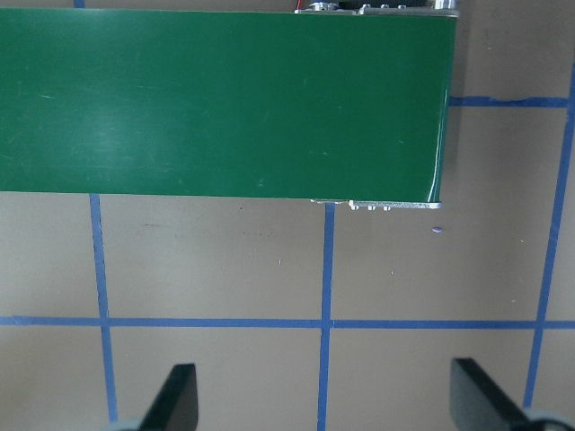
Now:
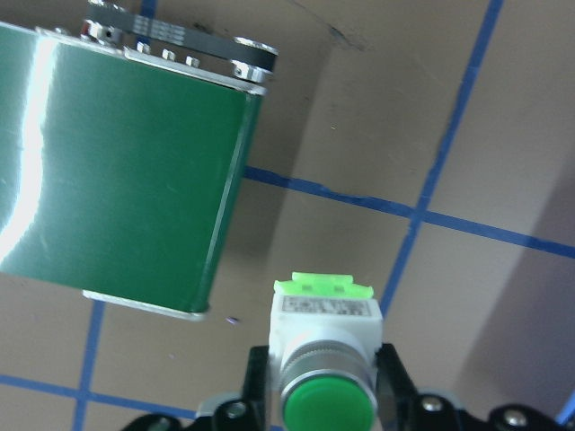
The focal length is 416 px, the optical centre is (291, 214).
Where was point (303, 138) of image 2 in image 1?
[467, 63]
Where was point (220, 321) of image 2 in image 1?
[428, 231]
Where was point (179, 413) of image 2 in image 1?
[404, 325]
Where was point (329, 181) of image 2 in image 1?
[494, 92]
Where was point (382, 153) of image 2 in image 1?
[532, 59]
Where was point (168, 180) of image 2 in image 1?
[402, 101]
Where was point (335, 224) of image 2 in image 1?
[506, 126]
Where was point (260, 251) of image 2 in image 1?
[450, 165]
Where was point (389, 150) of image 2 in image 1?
[538, 54]
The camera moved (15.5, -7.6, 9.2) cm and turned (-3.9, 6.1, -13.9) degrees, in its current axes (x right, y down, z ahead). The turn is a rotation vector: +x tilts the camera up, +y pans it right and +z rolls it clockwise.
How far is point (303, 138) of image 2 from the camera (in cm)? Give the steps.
In image 1: (467, 63)
Lens distortion: small
Without the rotation = (467, 63) rotated by (3.9, -6.1, 13.9) degrees = (454, 79)
Shift in x = 454 - 303 = 151 px
Pixels from centre = 454 - 291 = 163 px
Depth = (focal length * move right - pixels from centre * move ahead) / shift = (416 * 15.5 - 163 * 9.2) / 151 = (6448 - 1499.6) / 151 = 4948.4 / 151 = 32.8 cm
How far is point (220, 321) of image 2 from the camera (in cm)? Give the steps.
In image 1: (428, 231)
Lens distortion: small
Without the rotation = (428, 231) rotated by (3.9, -6.1, 13.9) degrees = (376, 229)
Shift in x = 376 - 220 = 156 px
Pixels from centre = 376 - 291 = 85 px
Depth = (focal length * move right - pixels from centre * move ahead) / shift = (416 * 15.5 - 85 * 9.2) / 156 = (6448 - 782) / 156 = 5666 / 156 = 36.3 cm
